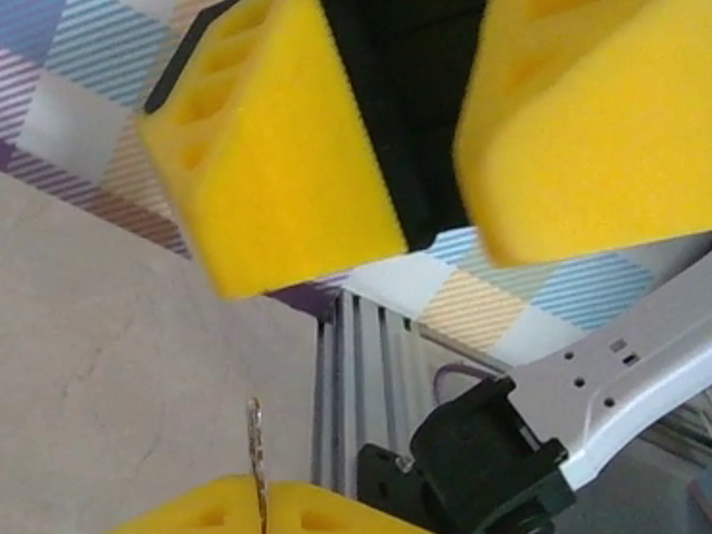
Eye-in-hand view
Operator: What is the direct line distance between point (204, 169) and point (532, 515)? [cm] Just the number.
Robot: 37.5
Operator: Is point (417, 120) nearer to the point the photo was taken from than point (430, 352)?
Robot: yes
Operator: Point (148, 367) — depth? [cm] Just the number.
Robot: 53.8
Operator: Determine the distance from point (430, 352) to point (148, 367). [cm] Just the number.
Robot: 32.0
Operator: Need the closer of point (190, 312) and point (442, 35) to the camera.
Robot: point (442, 35)
